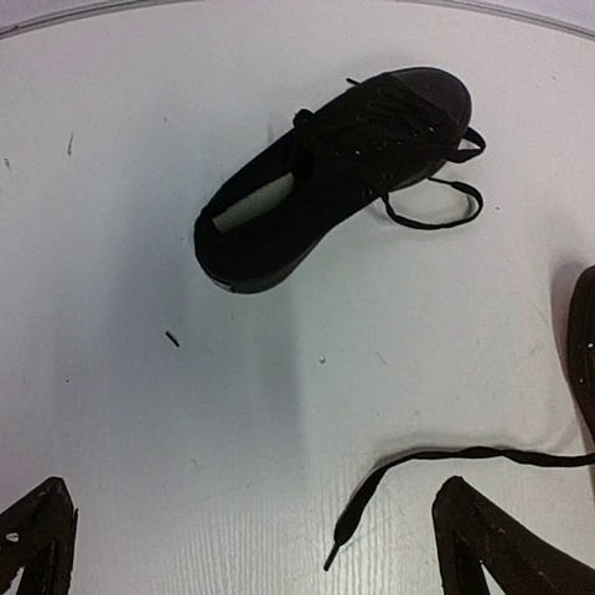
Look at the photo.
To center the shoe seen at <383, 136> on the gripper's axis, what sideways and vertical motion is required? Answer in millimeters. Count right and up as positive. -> 80, 68
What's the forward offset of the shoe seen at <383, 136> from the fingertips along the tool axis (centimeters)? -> 21.0
